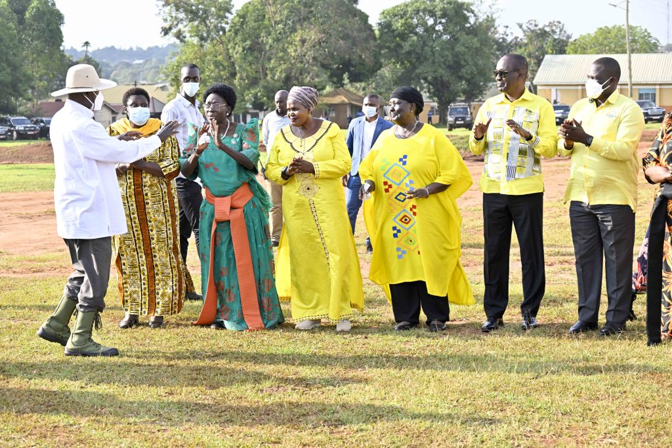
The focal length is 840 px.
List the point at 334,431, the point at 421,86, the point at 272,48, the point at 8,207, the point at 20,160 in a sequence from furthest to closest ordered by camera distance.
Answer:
the point at 421,86 > the point at 272,48 > the point at 20,160 > the point at 8,207 > the point at 334,431

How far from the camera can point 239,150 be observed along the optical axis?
7.02 metres

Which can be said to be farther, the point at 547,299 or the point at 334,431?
the point at 547,299

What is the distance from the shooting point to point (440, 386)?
5340mm

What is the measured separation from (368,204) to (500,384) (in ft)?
7.35

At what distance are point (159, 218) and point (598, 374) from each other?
3.78 meters

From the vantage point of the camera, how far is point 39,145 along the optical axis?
3431 centimetres

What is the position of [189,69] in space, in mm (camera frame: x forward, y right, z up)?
(8648, -1518, 1603)

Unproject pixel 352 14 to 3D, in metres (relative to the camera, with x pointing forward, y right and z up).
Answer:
(59.88, 1.20, 15.00)

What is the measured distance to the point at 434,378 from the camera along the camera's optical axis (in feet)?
18.1

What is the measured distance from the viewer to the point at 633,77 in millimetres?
60938

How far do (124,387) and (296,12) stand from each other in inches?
2119

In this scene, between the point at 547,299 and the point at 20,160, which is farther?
the point at 20,160

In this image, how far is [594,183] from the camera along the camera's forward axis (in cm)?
648

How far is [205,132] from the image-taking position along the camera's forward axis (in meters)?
7.05

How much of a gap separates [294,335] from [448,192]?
5.61ft

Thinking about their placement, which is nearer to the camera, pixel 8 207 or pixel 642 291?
pixel 642 291

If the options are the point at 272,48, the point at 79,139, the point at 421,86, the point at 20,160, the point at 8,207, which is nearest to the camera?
the point at 79,139

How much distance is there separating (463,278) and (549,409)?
86.8 inches

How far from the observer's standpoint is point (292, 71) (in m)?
54.4

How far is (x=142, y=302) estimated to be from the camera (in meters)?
7.16

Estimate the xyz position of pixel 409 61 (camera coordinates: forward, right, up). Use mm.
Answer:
(65125, 5703, 12634)

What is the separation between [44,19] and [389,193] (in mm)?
73905
